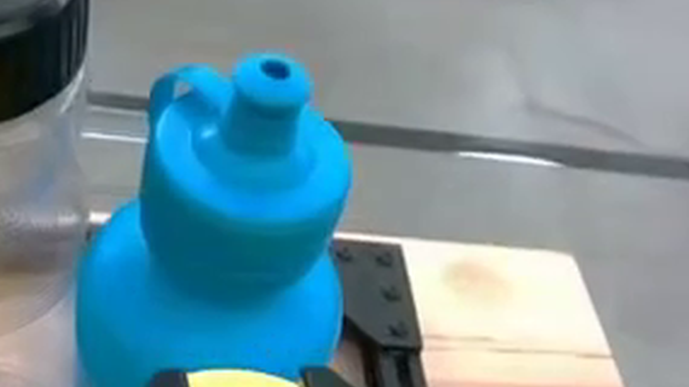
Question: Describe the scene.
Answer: A bright blue squeeze bottle with a spout and a small loop stands in front of a grey surface. A clear container with a black lid is on the left, and a light wooden board with a black fitting is on the right. Part of a yellow and black object shows at the bottom edge.

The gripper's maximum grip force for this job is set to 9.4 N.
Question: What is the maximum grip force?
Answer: The maximum grip force is 9.4 N.

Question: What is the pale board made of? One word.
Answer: Wood

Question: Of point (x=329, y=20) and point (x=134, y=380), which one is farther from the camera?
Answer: point (x=329, y=20)

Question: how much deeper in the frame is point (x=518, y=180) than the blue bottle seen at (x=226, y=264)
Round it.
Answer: 1.74 m

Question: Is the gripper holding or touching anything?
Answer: The gripper's tips are close to the blue bottle, but it isn't clear whether they are touching it.

